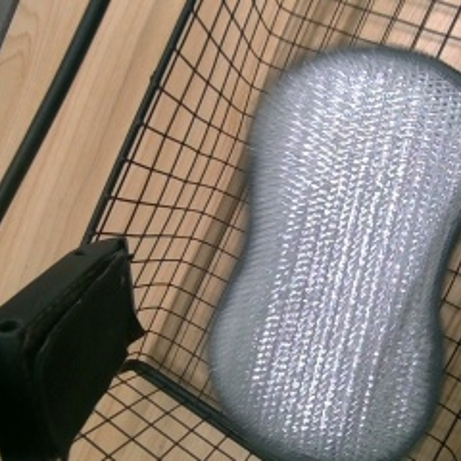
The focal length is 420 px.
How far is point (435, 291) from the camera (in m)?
0.158
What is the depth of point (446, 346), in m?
0.174
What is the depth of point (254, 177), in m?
0.177
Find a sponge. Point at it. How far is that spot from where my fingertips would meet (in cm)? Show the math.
Where the fingertips would meet: pixel (308, 258), depth ≈ 11.4 cm
Sponge: pixel (356, 260), depth ≈ 16.2 cm
Forward = object depth - fingertip depth = 16.2 - 11.4 = 4.8 cm
Right of the fingertips ≈ 2.3 cm
Down from the fingertips ≈ 0.4 cm
Total distance = √(forward² + right² + down²) = √(4.8² + 2.3² + 0.4²) = 5.3 cm
